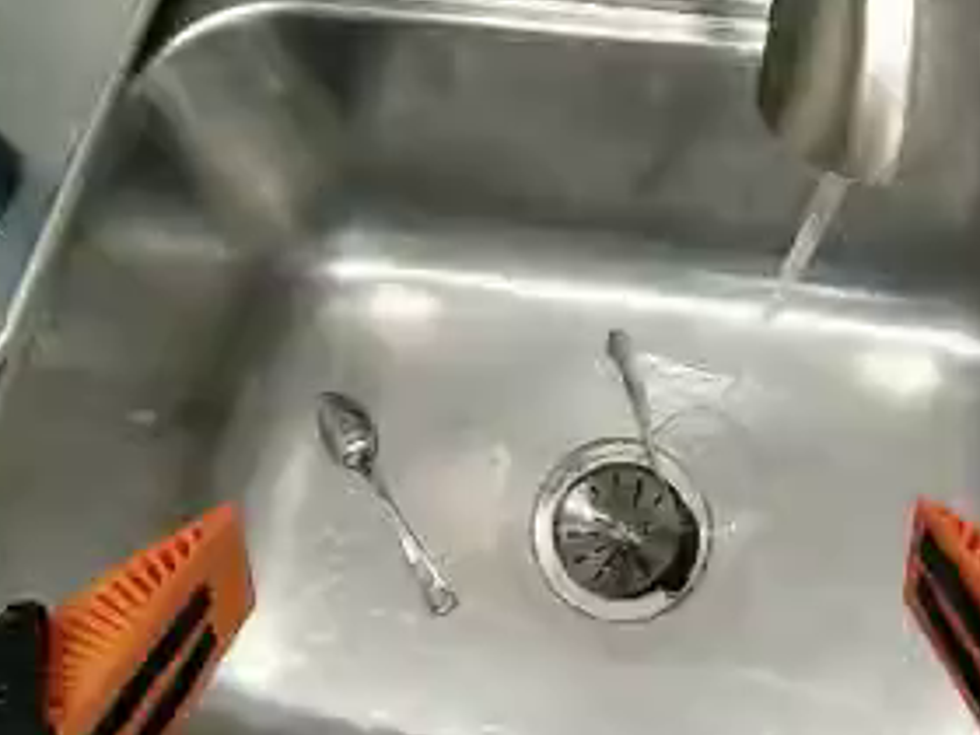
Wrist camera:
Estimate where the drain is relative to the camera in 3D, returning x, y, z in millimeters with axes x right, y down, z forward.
(32, 123, 531)
